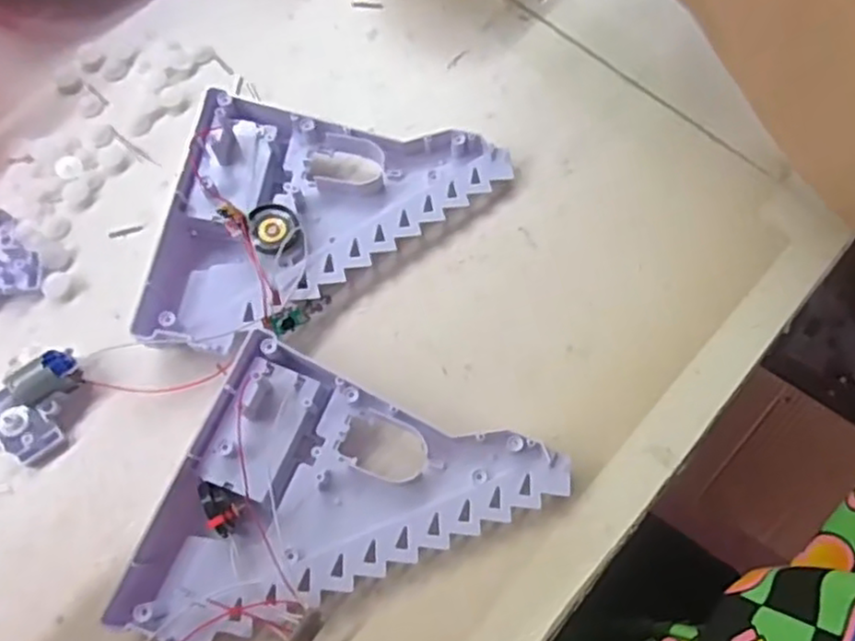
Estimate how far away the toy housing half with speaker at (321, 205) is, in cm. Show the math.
Edge pixels: (178, 181), (513, 181)
Real size ≈ 17.2 cm
Apparent size = 513 − 178 = 335 px
Focal length ≈ 680 px
Distance from the camera = focal length × real size / apparent size = 680 × 17.2 / 335 = 34.9 cm
